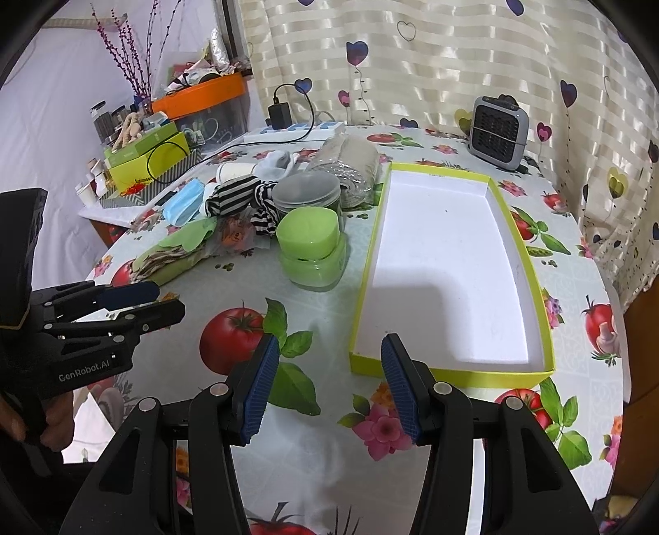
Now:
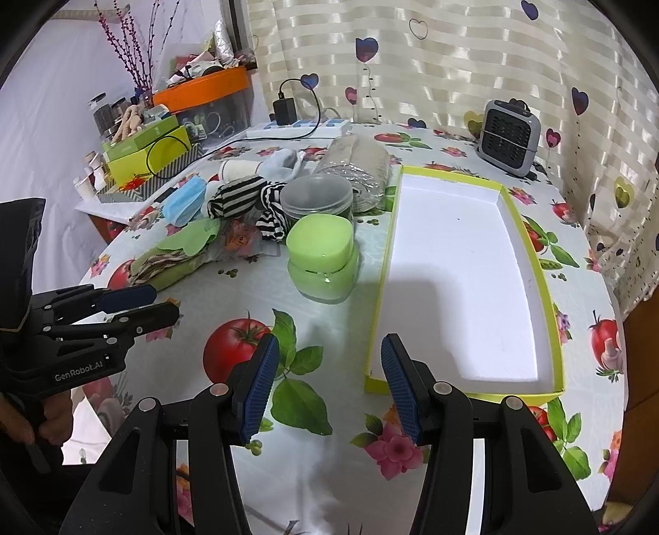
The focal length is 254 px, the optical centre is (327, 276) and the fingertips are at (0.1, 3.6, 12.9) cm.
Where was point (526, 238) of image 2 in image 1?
[513, 227]
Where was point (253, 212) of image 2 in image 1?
[249, 210]
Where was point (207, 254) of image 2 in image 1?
[205, 250]
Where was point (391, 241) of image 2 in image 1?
[378, 232]
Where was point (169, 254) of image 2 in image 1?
[169, 250]
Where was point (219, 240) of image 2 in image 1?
[216, 237]
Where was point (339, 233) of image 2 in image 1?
[326, 223]
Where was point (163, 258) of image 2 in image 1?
[164, 254]
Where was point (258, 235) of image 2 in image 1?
[252, 231]
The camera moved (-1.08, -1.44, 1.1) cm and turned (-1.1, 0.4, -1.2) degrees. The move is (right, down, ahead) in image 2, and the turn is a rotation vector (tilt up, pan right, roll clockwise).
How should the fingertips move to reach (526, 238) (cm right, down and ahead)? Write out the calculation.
Same point in image 1: (513, 227)
Lens distortion: too large to triangulate
Depth by eye ≈ 20.7 cm
Right of the camera ≈ 21.1 cm
Down from the camera ≈ -4.0 cm
Offset = (right, down, depth) - fingertips = (21.1, -4.0, 20.7) - (0.1, 3.6, 12.9) = (21.0, -7.6, 7.8) cm
Between the fingers? no
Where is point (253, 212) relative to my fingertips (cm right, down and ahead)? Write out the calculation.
Same point in image 1: (249, 210)
Lens distortion: small
With the camera's turn undone = (249, 210) rotated by (1.1, -0.4, 1.2) degrees = (248, 203)
Parallax in y = 203 - 212 = -9 px, too small to triangulate
Depth by eye ≈ 27.2 cm
Right of the camera ≈ -8.4 cm
Down from the camera ≈ -7.3 cm
Offset = (right, down, depth) - fingertips = (-8.4, -7.3, 27.2) - (0.1, 3.6, 12.9) = (-8.5, -10.9, 14.3) cm
Between the fingers? no
